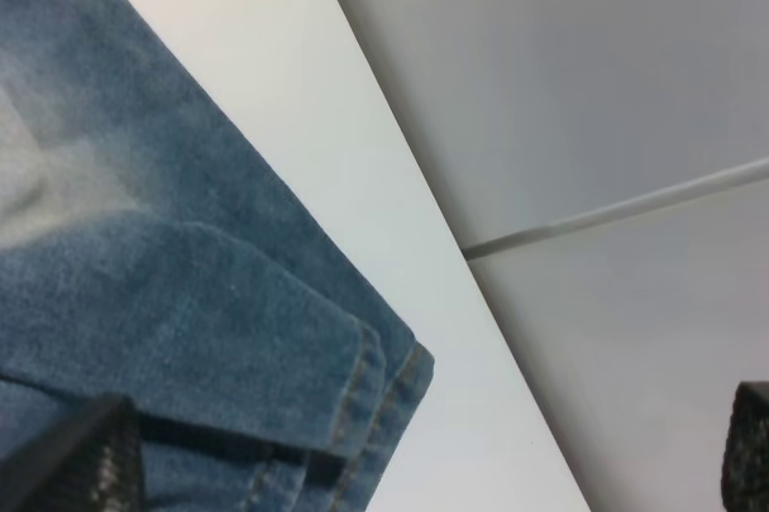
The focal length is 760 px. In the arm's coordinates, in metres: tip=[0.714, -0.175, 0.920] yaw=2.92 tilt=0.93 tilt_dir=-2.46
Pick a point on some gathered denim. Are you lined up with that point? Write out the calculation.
Gathered denim: at (170, 278)
Spot straight below the gripper: (88, 468)
Error right in the image ≈ 0.012 m
Error up in the image ≈ 0.058 m
Image right, in the arm's axes = (cos(yaw), sin(yaw)) = (cos(2.92), sin(2.92)) = (-0.976, 0.220)
Image up, in the arm's axes = (-sin(yaw), cos(yaw)) = (-0.220, -0.976)
Move = error right × image right + error up × image up = 0.012 × (-0.976, 0.220) + 0.058 × (-0.220, -0.976) = (-0.024, -0.054) m
New position = tip + move = (0.714, -0.175) + (-0.024, -0.054) = (0.690, -0.229) m
Length of the move = √((-0.024)² + (-0.054)²) = 0.059 m
Lined up (within 0.02 m)? 0.059 ≥ 0.02, so no
